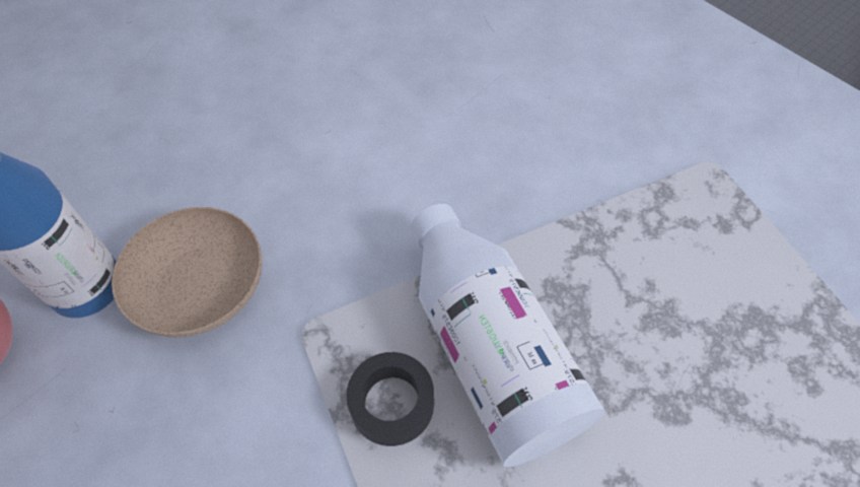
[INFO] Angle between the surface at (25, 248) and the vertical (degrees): 1
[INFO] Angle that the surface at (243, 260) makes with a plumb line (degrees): 63
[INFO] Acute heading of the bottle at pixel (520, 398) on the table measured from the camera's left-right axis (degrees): 65
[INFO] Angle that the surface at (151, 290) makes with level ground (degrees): 23
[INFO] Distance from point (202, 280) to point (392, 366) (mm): 147
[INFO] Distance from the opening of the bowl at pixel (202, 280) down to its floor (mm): 20
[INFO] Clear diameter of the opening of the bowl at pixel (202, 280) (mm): 91
